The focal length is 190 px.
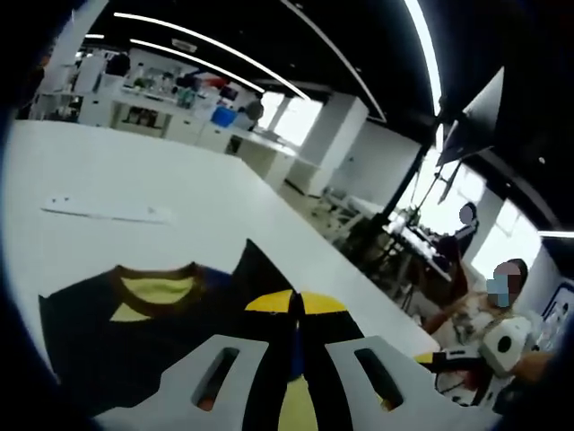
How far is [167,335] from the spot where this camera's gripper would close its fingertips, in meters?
0.155

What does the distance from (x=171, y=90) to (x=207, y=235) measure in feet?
20.015

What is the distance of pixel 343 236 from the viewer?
2.164 metres

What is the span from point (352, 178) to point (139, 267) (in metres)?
4.775

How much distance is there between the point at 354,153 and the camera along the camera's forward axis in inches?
181.12

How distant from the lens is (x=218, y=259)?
0.954ft

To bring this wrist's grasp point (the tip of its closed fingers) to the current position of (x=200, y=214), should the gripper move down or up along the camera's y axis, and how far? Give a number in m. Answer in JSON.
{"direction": "up", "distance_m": 0.045}

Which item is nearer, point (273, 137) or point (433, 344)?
point (433, 344)

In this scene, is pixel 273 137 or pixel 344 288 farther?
pixel 273 137

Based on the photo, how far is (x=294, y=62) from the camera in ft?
11.336

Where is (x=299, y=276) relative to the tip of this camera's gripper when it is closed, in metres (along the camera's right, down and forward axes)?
(0.010, 0.077, 0.239)

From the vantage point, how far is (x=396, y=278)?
1.827m

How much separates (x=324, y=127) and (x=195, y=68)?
440.4 centimetres

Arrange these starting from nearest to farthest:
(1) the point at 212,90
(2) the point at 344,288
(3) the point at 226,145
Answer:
(2) the point at 344,288
(3) the point at 226,145
(1) the point at 212,90

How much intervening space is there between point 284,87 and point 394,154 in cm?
383.8

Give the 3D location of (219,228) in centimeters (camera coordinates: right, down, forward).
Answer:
(-15.5, 3.5, 36.7)

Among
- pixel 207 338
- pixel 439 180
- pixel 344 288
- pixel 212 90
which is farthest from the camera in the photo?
pixel 212 90

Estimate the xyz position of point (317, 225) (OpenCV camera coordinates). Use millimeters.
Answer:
(342, 227, 3010)

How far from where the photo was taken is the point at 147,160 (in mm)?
429

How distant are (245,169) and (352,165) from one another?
4238mm

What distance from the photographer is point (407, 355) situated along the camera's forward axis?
254 millimetres

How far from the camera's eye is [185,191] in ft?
1.351

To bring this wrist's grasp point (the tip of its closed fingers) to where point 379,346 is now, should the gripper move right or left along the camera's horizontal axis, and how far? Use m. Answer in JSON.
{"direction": "right", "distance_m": 0.034}

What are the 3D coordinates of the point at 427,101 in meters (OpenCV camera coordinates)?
(2.345, -1.944, 2.360)

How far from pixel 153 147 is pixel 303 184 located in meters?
3.545

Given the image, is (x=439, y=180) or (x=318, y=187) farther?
(x=318, y=187)

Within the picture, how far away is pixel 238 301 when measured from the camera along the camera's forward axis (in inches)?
9.02
